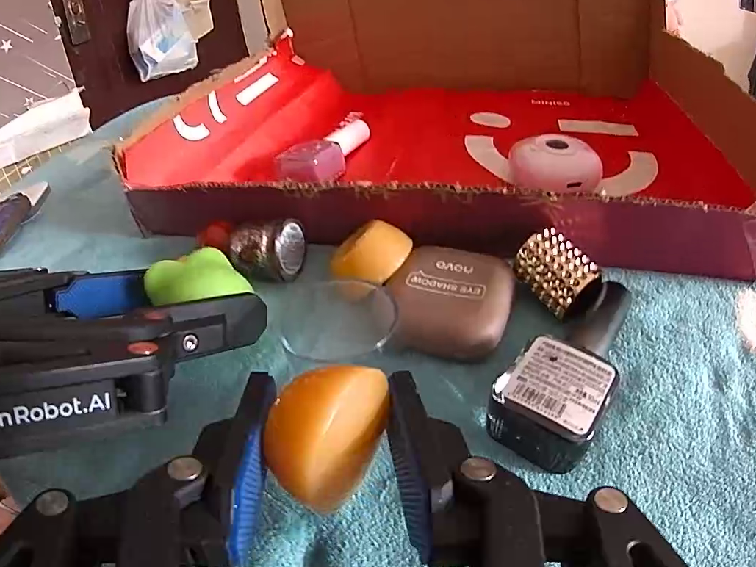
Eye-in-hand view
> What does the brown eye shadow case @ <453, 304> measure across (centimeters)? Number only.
4.4
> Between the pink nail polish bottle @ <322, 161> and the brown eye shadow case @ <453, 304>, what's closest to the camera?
brown eye shadow case
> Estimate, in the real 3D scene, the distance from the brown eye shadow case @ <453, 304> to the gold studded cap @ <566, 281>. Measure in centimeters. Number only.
4.4
